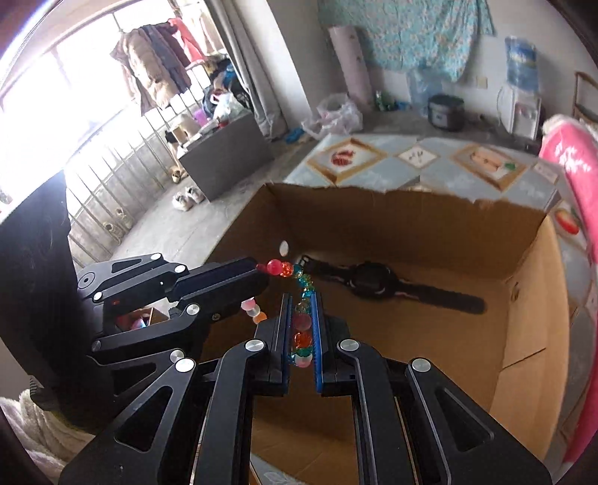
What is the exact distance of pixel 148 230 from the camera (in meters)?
1.630

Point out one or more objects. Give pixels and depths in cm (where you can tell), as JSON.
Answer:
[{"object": "patterned blue cloth", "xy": [411, 157], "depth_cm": 35.8}, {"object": "black wristwatch", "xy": [374, 282], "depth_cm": 22.6}, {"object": "box", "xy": [523, 299]}]

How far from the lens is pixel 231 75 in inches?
54.43

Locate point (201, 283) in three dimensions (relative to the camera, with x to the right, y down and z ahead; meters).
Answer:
(-0.058, 0.021, 0.116)

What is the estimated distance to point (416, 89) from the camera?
1250mm

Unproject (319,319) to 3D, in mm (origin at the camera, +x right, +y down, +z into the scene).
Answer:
(6, 32, 96)

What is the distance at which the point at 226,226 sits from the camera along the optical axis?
123.9cm

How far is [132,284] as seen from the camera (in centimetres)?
10.4

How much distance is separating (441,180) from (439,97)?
1416mm

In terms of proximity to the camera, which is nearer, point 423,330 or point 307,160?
point 423,330

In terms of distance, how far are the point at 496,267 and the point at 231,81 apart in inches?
77.49

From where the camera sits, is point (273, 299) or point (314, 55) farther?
point (314, 55)

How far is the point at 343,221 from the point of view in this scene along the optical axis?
0.236 meters

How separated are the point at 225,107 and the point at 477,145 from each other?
1460 mm

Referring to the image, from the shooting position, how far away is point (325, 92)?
4.972 feet

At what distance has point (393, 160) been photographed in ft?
1.206

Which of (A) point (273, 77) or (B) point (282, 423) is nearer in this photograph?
(B) point (282, 423)

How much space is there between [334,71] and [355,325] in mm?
2007
